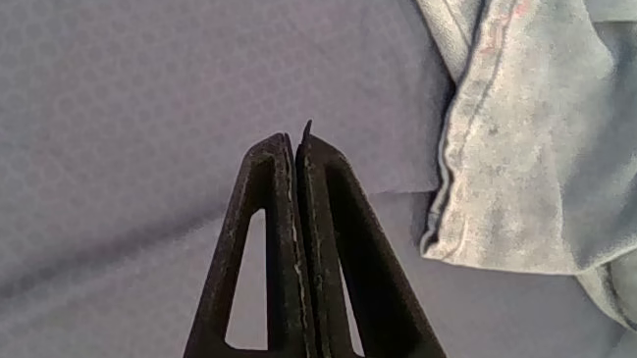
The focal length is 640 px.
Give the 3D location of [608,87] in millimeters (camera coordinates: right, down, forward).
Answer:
(176, -56, 417)

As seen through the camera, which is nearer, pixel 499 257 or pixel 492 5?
pixel 492 5

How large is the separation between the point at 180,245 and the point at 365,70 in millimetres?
129

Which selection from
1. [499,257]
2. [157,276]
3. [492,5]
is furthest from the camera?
[499,257]

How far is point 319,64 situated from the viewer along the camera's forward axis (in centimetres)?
30.8

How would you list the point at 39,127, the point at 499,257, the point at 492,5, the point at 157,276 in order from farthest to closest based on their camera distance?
the point at 499,257, the point at 492,5, the point at 157,276, the point at 39,127

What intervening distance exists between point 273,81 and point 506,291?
0.770ft

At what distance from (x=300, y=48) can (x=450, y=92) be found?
104 millimetres

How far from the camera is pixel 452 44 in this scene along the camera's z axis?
0.350 m

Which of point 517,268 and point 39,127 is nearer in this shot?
point 39,127

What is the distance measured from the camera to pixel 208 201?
0.283 meters

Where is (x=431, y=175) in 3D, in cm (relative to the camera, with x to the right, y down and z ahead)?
(6.1, -0.2, 36.6)

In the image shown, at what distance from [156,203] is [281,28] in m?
0.097

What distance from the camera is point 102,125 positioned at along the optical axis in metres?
0.247

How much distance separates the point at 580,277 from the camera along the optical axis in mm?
472

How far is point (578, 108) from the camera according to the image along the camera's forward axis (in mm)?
410

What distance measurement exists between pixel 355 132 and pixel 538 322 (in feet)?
0.745

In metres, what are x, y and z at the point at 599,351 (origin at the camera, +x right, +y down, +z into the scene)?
(0.215, 0.134, 0.524)

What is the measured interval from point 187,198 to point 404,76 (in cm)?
13.7

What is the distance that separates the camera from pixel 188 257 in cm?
28.3

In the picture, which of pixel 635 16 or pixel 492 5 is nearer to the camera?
pixel 492 5

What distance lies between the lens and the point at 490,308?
0.431 meters

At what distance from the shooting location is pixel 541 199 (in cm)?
41.1
